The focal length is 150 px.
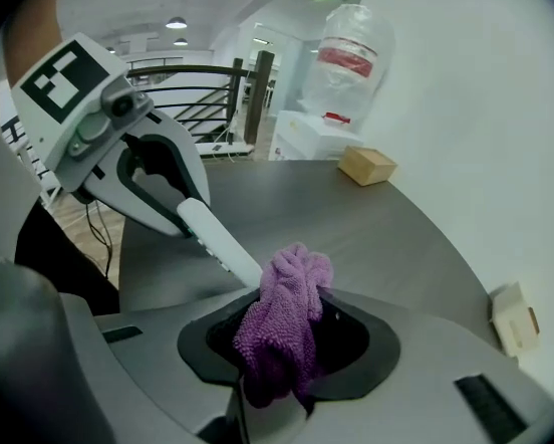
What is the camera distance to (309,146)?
475 mm

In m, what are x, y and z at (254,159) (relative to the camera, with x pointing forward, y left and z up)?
(1.956, 0.316, 0.853)

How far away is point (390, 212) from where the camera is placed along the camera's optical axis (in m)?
0.36

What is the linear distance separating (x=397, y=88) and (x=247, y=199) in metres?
0.69

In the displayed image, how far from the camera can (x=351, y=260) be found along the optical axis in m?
0.23

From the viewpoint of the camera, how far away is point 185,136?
0.392 ft

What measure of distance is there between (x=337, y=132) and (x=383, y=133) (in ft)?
0.70

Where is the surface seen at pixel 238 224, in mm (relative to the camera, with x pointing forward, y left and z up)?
(233, 60, -4)

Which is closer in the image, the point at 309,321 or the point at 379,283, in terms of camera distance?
the point at 309,321

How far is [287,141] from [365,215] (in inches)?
17.09

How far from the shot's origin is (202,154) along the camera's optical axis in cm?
161.0

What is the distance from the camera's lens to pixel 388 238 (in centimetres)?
28.5

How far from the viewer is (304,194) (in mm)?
322

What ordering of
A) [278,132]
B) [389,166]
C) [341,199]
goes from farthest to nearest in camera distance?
[278,132]
[389,166]
[341,199]

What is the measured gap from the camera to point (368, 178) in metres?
0.39

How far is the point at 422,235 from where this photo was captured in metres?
0.33

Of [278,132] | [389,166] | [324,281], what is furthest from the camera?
[278,132]

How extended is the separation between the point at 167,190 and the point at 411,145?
0.75 metres

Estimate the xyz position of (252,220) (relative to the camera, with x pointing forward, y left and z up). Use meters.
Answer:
(0.244, 0.040, 0.002)

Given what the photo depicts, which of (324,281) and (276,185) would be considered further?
(276,185)

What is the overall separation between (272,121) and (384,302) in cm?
433.9

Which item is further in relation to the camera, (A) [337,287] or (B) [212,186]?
(B) [212,186]

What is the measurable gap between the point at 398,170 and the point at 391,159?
0.05 metres
